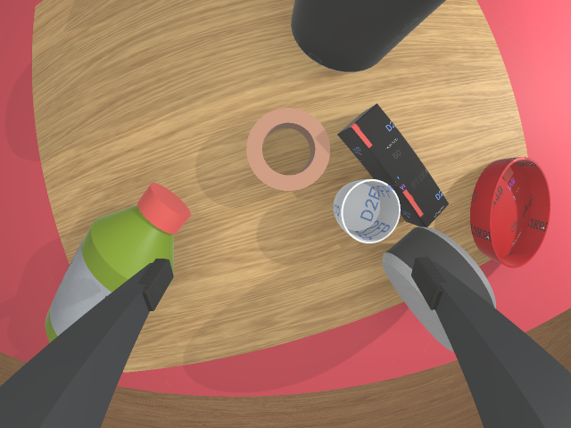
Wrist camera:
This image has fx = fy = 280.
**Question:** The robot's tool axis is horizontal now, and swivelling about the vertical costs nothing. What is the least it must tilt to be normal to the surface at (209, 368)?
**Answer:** approx. 90 deg

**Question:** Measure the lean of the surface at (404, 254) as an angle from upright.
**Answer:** approx. 7 deg

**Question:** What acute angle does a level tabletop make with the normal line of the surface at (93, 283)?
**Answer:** approx. 85 deg

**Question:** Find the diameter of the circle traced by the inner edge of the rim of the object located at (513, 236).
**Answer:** approx. 4 in

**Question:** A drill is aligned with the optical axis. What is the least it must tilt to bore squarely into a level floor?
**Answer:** approx. 9 deg

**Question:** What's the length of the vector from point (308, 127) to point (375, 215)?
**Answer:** approx. 3 in

